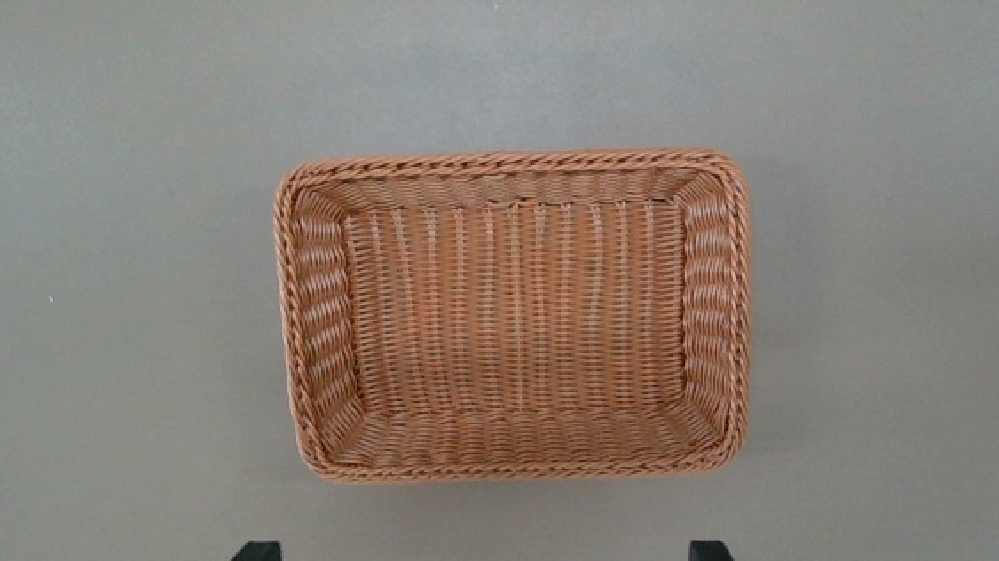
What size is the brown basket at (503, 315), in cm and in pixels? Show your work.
Real size ≈ 33.9 cm
Opposite edges: (285, 320), (748, 309)
Apparent size = √((748 - 285)² + (320 - 309)²) = 463 px
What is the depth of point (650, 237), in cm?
55.8
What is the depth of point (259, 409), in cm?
58.3
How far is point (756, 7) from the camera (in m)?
0.534
